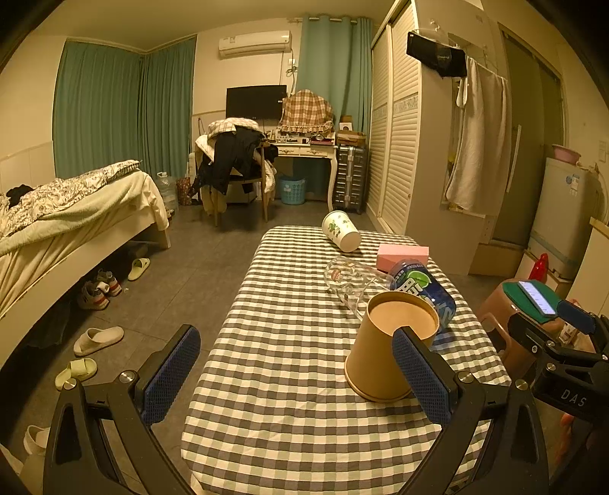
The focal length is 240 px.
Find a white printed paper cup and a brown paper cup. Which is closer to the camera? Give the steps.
White printed paper cup: pixel (339, 229), depth ≈ 48.0 cm
Brown paper cup: pixel (373, 373), depth ≈ 18.9 cm
Compare the depths: 18.9 < 48.0
Closer: brown paper cup
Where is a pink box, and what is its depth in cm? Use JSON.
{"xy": [390, 255], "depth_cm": 39.1}
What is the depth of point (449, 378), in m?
0.06
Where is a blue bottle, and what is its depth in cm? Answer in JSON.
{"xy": [411, 277], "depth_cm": 29.4}
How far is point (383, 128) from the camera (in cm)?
181.1
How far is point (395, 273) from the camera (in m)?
0.32
